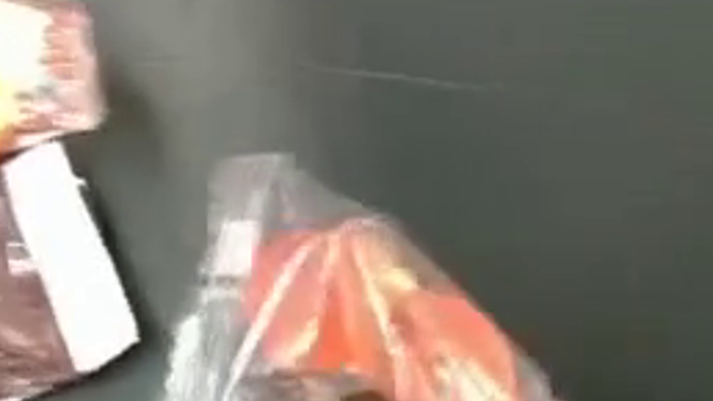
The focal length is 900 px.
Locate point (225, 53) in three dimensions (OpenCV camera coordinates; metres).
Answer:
(-0.018, -0.020, 0.126)

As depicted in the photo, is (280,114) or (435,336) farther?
(280,114)

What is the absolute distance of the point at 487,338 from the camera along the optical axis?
0.324ft

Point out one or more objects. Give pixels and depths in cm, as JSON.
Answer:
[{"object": "red-orange sweet", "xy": [404, 380], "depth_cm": 9.5}]

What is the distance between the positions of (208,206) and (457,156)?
0.109 ft

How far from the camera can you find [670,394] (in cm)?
10.4

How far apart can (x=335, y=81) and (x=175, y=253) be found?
0.102 feet

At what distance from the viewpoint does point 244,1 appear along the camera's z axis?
12.8 cm

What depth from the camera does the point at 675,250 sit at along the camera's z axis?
109 millimetres

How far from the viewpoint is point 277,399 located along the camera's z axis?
0.103m

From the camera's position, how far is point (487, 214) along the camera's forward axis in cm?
11.4

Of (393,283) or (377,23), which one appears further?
(377,23)

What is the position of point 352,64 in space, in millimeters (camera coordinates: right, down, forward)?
(0, -18, 123)

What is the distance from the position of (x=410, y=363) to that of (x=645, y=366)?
0.031m

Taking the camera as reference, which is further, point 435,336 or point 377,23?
point 377,23

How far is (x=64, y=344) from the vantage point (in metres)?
0.110

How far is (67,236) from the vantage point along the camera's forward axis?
0.369 feet
